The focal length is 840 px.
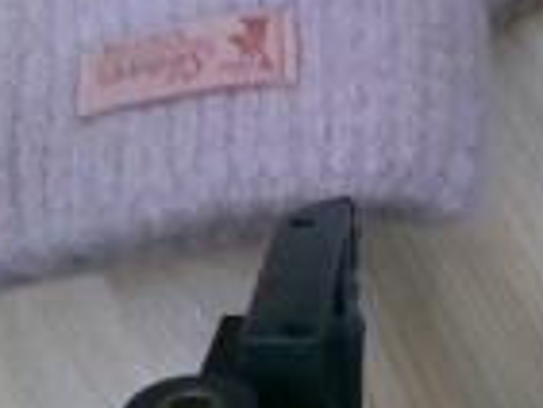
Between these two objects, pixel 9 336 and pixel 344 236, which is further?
pixel 9 336

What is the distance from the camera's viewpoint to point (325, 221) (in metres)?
0.095

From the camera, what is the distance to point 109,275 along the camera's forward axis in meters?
0.152

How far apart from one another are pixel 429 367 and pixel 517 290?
2.0cm

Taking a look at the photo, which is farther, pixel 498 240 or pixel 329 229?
pixel 498 240

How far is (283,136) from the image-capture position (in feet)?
0.410

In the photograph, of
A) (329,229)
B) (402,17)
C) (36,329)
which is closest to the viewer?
(329,229)

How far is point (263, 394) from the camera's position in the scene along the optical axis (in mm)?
72

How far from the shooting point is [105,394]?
5.92 inches

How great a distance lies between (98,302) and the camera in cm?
15.2

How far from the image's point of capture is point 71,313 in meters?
0.153

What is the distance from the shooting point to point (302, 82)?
0.411 feet

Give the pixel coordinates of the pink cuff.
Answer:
(194, 75)

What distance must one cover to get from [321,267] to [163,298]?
7.1 centimetres

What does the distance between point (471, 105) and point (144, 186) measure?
0.168 feet

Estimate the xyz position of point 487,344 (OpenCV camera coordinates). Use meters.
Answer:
(0.037, 0.024, 0.140)

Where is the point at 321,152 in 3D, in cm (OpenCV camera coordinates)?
(0.8, -0.8, 12.4)

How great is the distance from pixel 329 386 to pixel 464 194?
0.062 meters
